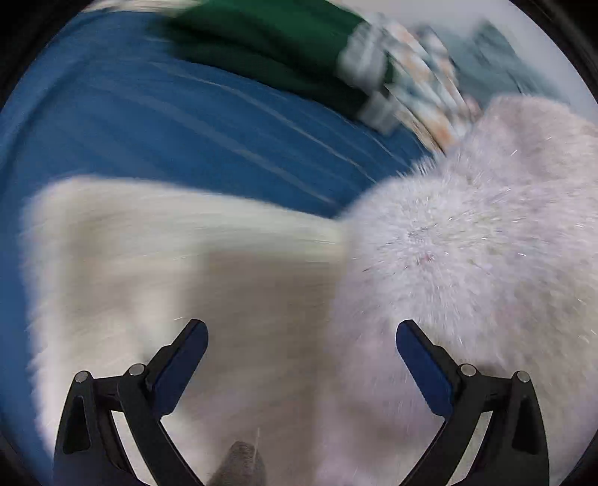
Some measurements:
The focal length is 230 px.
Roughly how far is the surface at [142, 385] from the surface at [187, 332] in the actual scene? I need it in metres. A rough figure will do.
0.04 m
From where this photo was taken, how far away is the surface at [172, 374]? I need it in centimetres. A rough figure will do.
7 cm
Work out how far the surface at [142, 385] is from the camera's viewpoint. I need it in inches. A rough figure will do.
2 in
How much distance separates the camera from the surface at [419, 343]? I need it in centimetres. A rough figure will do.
9 cm
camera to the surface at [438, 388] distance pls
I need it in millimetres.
64 mm
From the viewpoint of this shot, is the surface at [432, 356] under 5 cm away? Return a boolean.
False
